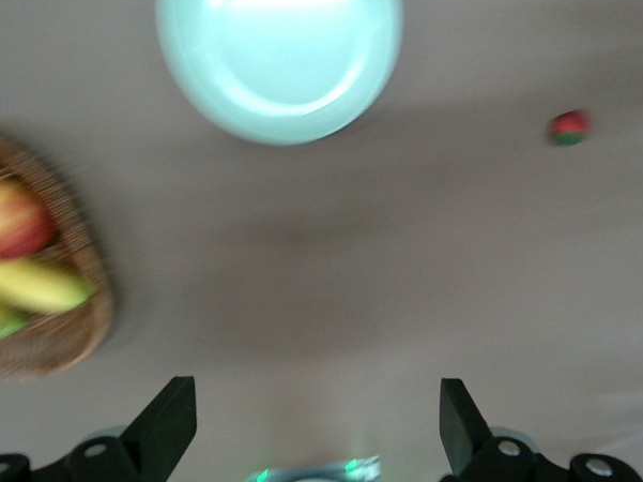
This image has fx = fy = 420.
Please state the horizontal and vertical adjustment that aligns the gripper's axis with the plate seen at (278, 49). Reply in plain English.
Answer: You'd move 0.051 metres to the left and 0.207 metres up.
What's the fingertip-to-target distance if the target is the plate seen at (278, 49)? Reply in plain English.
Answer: Around 0.315 metres to the plate seen at (278, 49).
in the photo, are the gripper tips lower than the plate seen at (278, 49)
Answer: Yes.
